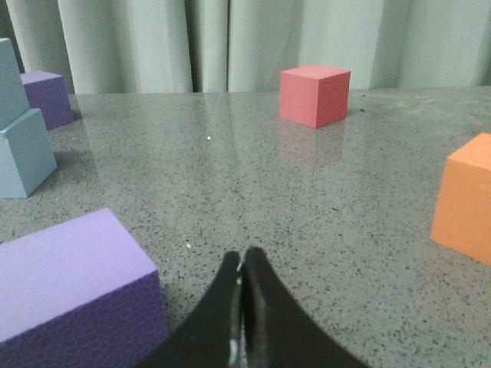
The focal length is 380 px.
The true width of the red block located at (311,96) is 8.3 cm.
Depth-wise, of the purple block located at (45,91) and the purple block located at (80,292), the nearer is the purple block located at (80,292).
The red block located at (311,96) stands 5.9 cm high.
